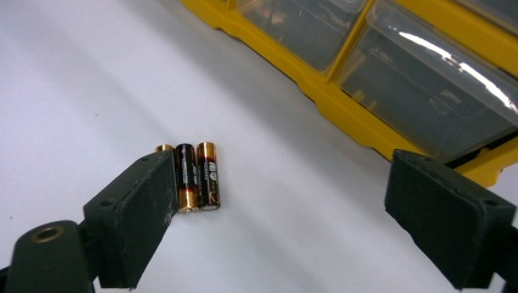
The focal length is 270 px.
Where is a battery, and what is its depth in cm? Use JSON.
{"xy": [208, 167], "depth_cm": 19.1}
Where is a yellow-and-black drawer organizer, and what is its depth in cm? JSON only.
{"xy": [402, 65], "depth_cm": 18.2}
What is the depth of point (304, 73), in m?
0.236
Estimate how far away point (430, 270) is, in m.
0.191
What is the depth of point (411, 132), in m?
0.209
